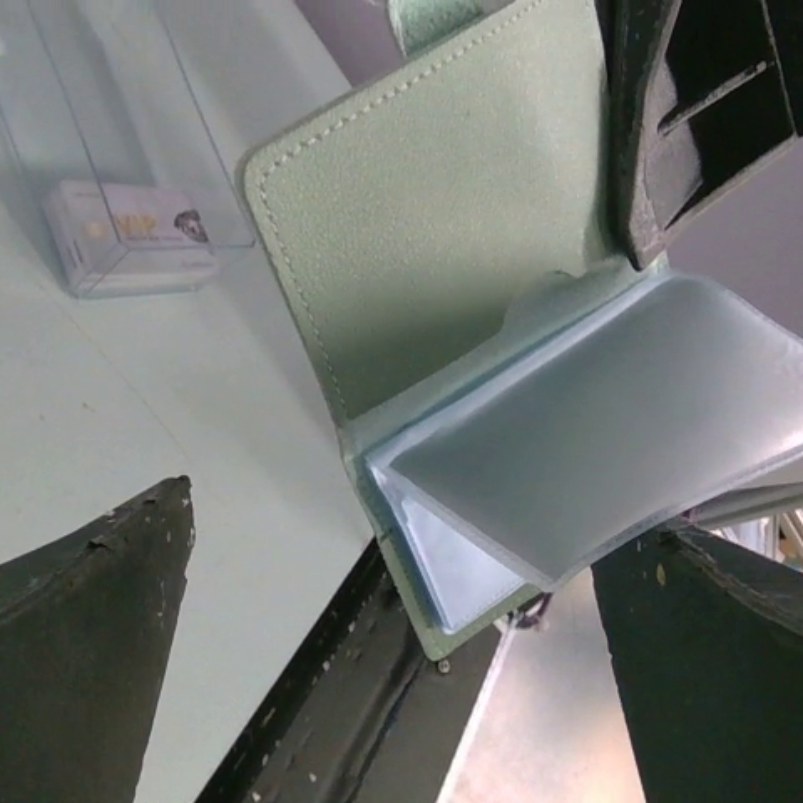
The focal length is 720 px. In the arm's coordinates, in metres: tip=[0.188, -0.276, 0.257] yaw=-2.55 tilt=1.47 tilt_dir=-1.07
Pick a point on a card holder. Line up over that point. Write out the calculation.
Card holder: at (432, 218)
Going straight down, the gripper lands at: (373, 500)
Error right in the picture ≈ -0.023 m (measured in the arm's xy plane; from this camera angle, the point appears right of the landing spot)
Error up in the picture ≈ 0.036 m
Picture right, in the arm's axes = (cos(yaw), sin(yaw)) = (cos(-2.55), sin(-2.55)) = (-0.830, -0.558)
Picture up, in the arm's axes = (-sin(yaw), cos(yaw)) = (0.558, -0.830)
Move = error right * picture right + error up * picture up = -0.023 * (-0.830, -0.558) + 0.036 * (0.558, -0.830) = (0.039, -0.017) m
Goal = tip + move = (0.188, -0.276) + (0.039, -0.017) = (0.227, -0.293) m
Distance to move = sqrt(0.039^2 + (-0.017)^2) = 0.043 m
Lined up to begin with (within 0.02 m)? 0.043 >= 0.02, so no
